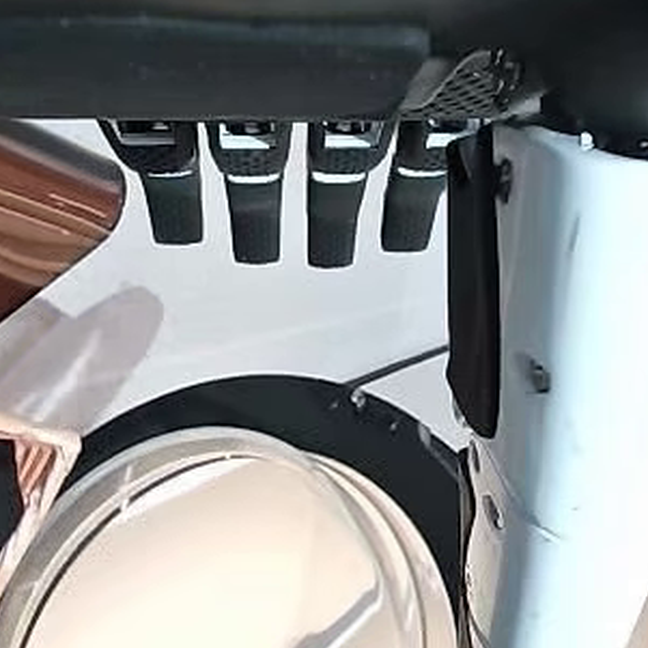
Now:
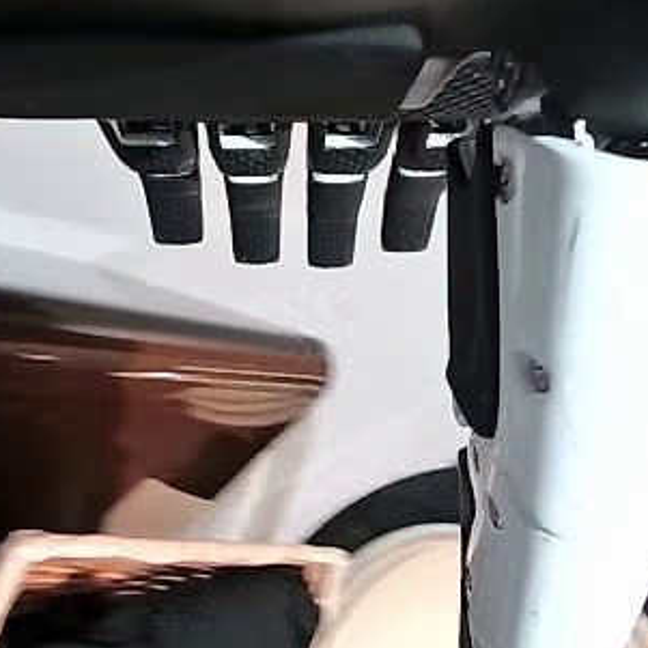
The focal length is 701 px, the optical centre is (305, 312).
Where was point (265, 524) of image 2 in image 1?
[76, 416]
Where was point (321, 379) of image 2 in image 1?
[110, 218]
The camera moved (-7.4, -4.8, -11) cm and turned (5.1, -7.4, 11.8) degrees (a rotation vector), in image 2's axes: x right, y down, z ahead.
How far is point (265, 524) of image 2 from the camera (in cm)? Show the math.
In image 1: (76, 416)
Lens distortion: small
With the camera's turn undone = (76, 416) rotated by (-5.1, 7.4, -11.8) degrees = (200, 511)
Parallax in x = 200 - 265 = -65 px
Pixels from centre = 200 - 305 = -105 px
Depth = (focal length · move right - pixels from centre · move ahead) / parallax = (701 · (-7.4) - (-105) · (-11)) / (-65) = (-5187.4 - 1155) / (-65) = -6342.4 / (-65) = 97.6 cm
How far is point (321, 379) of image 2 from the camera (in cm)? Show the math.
In image 1: (110, 218)
Lens distortion: small
With the camera's turn undone = (110, 218) rotated by (-5.1, 7.4, -11.8) degrees = (197, 314)
Parallax in x = 197 - 321 = -124 px
Pixels from centre = 197 - 305 = -108 px
Depth = (focal length · move right - pixels from centre · move ahead) / parallax = (701 · (-7.4) - (-108) · (-11)) / (-124) = (-5187.4 - 1188) / (-124) = -6375.4 / (-124) = 51.4 cm
